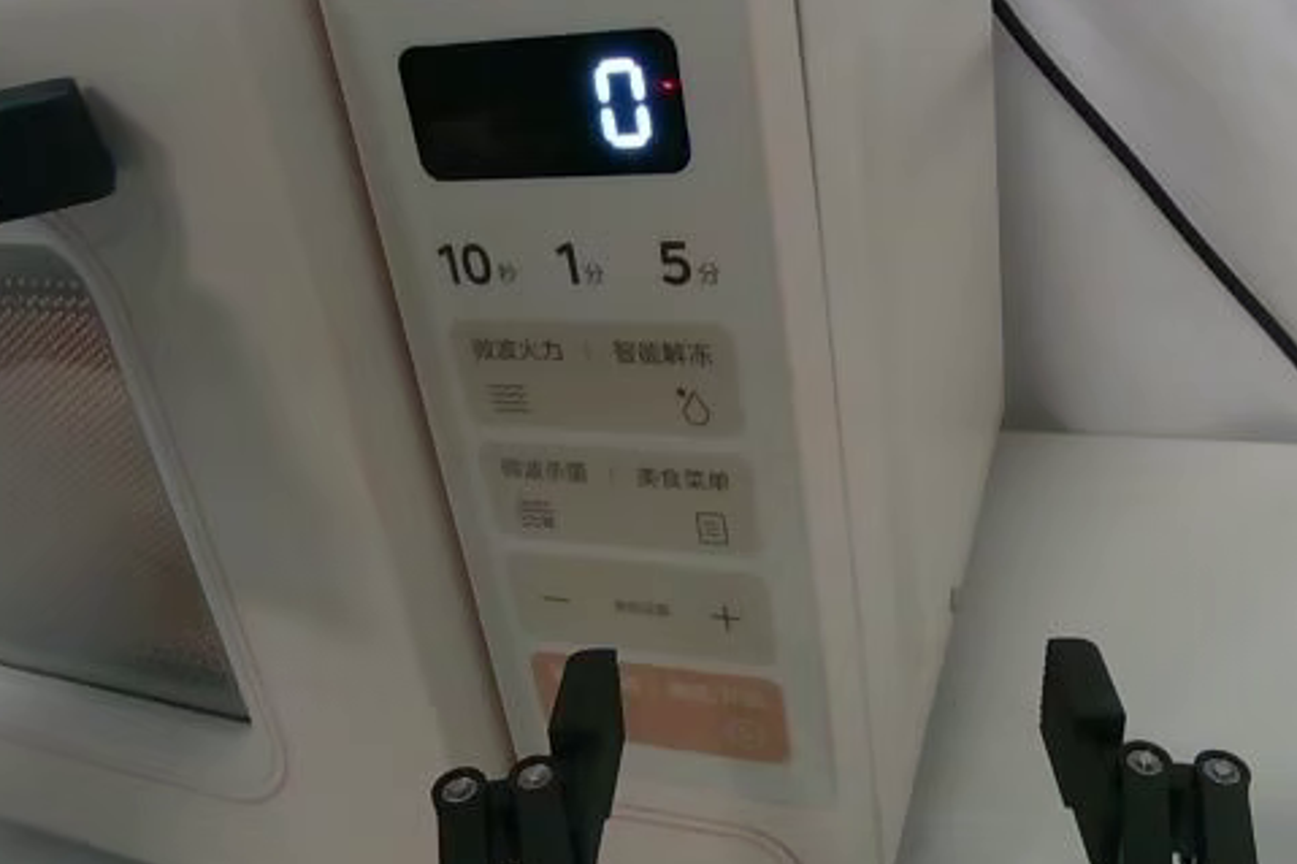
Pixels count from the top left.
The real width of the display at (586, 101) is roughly 2.3 cm.
